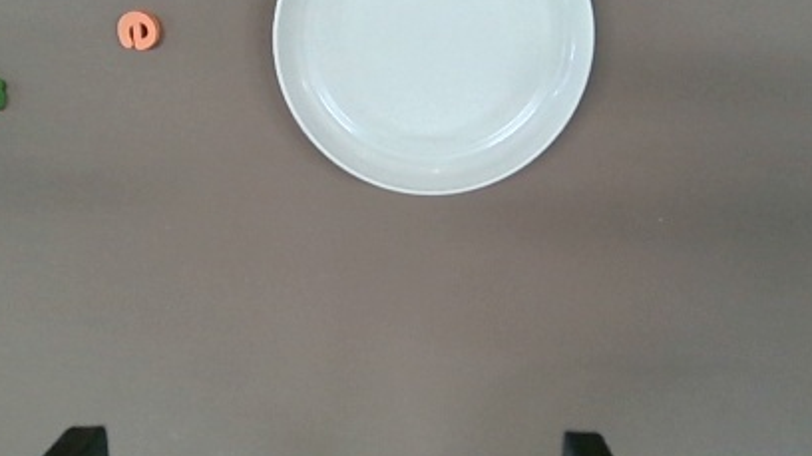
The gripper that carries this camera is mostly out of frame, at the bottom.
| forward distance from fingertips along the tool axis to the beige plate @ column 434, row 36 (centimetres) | 34.7 |
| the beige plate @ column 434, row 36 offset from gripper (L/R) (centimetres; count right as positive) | 4.1 |
